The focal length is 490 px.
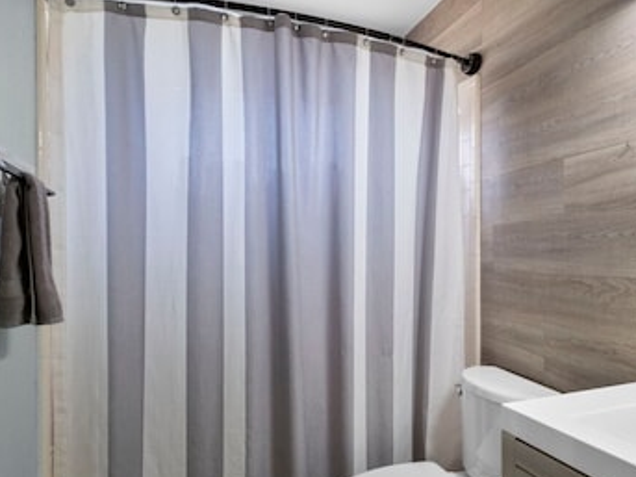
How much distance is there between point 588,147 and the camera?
50.5 inches

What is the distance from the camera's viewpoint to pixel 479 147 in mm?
1878

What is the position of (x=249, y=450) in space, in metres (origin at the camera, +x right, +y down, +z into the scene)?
(-0.21, 0.71, 1.71)

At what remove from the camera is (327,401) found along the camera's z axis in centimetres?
179

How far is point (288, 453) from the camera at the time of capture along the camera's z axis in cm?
174

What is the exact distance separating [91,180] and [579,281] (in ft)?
4.95

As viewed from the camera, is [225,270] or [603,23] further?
[225,270]

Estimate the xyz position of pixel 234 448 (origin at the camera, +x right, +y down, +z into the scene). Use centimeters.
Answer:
(-26, 71, 172)

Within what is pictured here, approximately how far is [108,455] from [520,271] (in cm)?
145

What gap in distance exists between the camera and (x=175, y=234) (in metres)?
1.71

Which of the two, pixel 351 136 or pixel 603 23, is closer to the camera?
pixel 603 23

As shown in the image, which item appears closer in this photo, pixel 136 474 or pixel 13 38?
pixel 13 38

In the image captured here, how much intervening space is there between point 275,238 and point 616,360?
1163mm

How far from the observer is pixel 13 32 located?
137 cm

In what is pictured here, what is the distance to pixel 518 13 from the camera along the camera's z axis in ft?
5.30

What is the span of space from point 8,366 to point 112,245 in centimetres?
48

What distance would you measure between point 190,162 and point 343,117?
55cm

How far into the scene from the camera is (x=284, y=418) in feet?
5.73

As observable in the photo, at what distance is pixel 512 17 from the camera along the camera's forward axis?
5.41 ft

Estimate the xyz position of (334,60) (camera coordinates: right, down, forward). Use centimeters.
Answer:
(8, -65, 181)

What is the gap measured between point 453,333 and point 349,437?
1.80 ft
